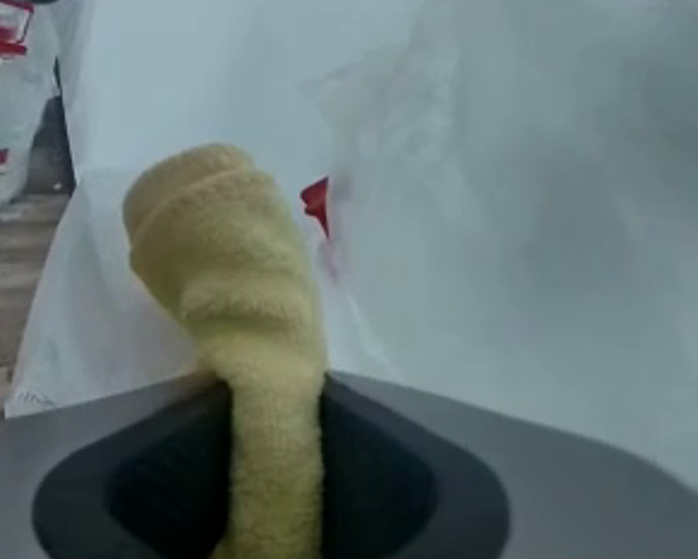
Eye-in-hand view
### What distance is the cloth at (229, 265) from the camera at?
(A) 4.3cm
(B) 2.0cm
(C) 20.1cm
(D) 9.3cm
(D) 9.3cm

### how far away is the spot at (586, 363) from the camera in this shot
(A) 27.5cm
(B) 11.7cm
(C) 17.9cm
(A) 27.5cm

### How far is the spot at (265, 255) from me, looking through this camera?
(A) 5.5cm
(B) 9.2cm
(C) 3.3cm
(B) 9.2cm

### Estimate depth: the spot at (277, 113).
(A) 11.4cm
(B) 6.2cm
(C) 39.4cm
(D) 21.2cm
(C) 39.4cm

